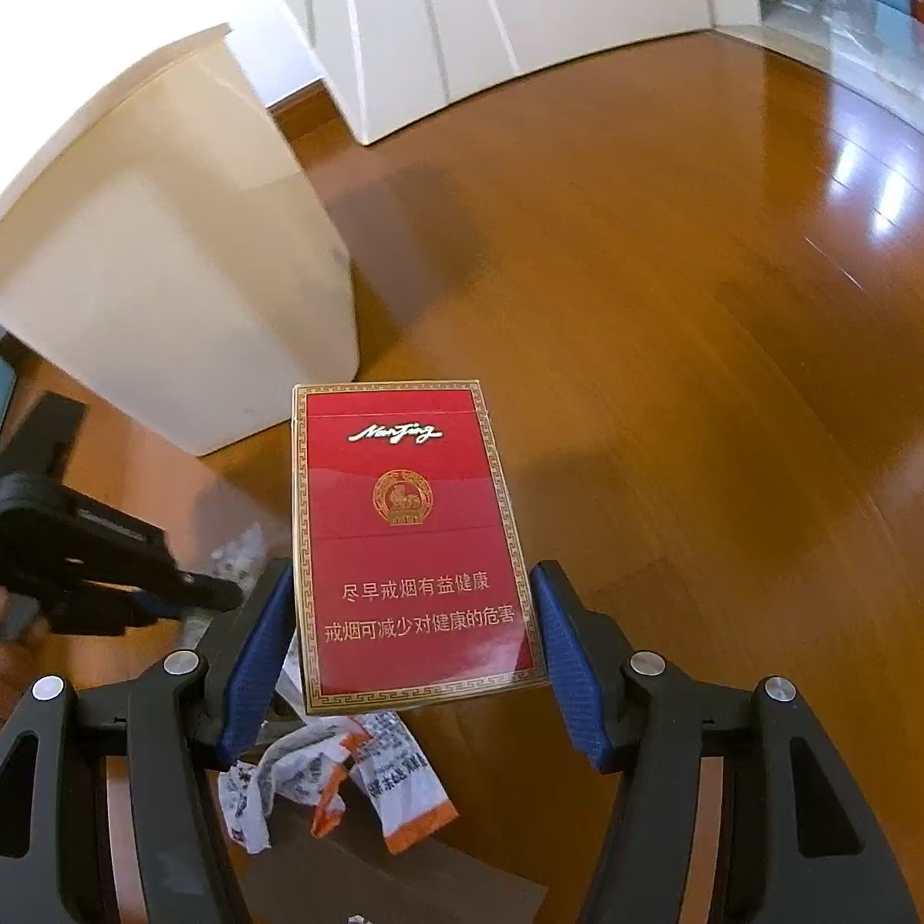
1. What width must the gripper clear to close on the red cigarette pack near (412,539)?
Probably around 55 millimeters.
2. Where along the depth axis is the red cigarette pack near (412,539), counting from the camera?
113 millimeters.
